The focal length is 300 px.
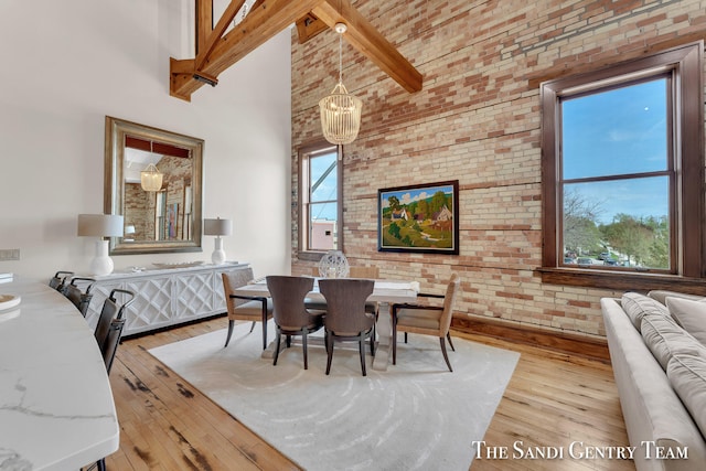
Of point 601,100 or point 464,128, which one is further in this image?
point 464,128

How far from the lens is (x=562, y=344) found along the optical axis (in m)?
3.20

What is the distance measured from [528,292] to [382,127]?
3.11 m

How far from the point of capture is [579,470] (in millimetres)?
1658

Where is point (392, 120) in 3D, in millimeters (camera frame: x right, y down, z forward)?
(603, -1767, 4602)

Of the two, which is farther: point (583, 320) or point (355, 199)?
point (355, 199)

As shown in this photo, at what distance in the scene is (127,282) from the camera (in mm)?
3496

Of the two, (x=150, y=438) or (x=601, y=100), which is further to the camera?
(x=601, y=100)

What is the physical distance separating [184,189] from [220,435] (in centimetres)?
362

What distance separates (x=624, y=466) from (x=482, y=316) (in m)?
2.09

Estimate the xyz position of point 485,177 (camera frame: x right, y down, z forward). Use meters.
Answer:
(1.66, -0.73, 3.73)

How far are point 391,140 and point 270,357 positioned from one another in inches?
136

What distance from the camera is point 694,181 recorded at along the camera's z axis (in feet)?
8.55

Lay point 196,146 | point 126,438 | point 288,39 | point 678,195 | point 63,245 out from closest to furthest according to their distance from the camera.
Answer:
point 126,438
point 678,195
point 63,245
point 196,146
point 288,39

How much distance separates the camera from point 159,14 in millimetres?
4195

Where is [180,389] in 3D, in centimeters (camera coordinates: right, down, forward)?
(-142, 127, 245)

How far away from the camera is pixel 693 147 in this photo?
261 centimetres

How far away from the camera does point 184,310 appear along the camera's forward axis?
13.2ft

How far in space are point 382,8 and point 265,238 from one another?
431cm

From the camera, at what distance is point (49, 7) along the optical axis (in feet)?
11.1

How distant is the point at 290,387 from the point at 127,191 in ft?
11.1

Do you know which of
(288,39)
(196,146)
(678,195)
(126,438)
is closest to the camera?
(126,438)

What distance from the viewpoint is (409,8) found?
441 cm
